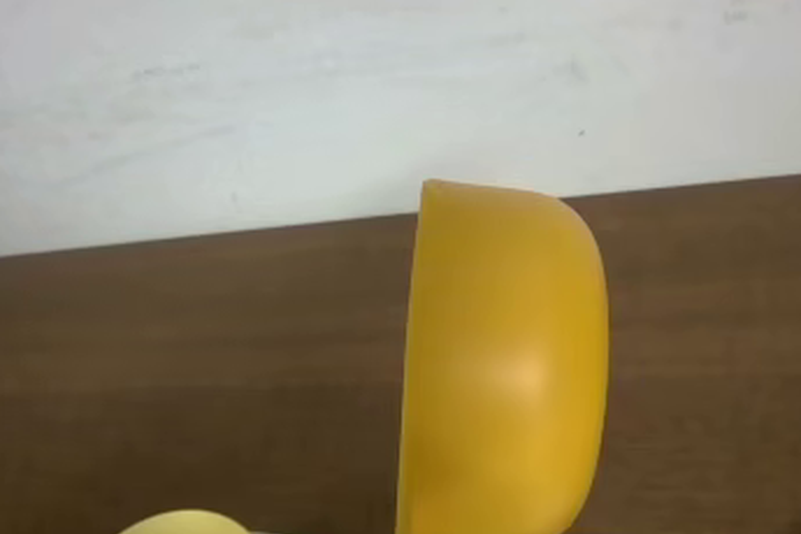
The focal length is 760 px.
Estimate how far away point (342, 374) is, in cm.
48.9
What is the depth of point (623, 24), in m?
0.413
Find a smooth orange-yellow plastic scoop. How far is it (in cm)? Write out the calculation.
Location: (507, 314)
Opposite edges: (405, 397), (602, 408)
Apparent span = sqrt((602 - 405)^2 + (408 - 397)^2) = 197 px
Real span: about 2.8 cm
Distance = focal length * real span / apparent span = 760 * 2.8 / 197 = 10.8 cm
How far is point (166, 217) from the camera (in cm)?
61.4
